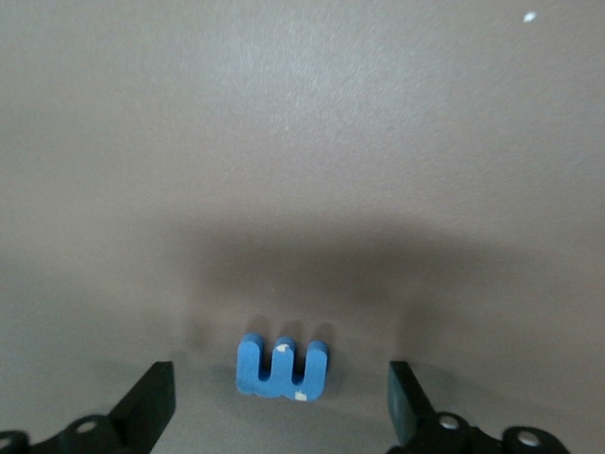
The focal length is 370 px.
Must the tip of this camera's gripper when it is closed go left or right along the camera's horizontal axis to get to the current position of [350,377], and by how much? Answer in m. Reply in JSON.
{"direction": "right", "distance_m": 0.029}

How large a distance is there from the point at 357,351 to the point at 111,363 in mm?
106

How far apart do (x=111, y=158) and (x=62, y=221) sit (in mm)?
34

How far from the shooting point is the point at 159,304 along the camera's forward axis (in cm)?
15.2

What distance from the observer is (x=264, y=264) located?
147mm

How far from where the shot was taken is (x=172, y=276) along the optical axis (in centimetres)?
15.0

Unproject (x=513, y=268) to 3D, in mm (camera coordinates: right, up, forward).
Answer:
(80, -14, 140)

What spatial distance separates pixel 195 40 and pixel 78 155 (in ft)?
0.211

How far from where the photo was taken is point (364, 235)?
142 millimetres

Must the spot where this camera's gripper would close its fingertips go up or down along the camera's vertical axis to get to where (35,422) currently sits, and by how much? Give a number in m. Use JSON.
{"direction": "down", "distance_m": 0.024}

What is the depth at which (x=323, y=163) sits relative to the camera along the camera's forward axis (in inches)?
5.46

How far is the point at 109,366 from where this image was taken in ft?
0.518

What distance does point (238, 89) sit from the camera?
0.136 m

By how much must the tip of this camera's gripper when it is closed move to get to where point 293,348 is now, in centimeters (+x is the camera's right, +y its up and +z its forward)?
(0.6, 1.5, -1.7)

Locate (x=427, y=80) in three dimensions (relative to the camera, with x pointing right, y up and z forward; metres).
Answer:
(0.044, 0.054, 0.132)

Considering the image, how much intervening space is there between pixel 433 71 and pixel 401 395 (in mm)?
116

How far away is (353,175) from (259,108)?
43 millimetres

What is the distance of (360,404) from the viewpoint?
154 mm

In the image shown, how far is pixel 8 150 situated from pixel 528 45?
0.201 meters

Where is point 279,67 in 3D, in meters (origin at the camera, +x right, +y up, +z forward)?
(-0.010, 0.060, 0.134)

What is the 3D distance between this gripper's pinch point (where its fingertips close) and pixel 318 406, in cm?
2.2

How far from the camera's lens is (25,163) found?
0.146 metres
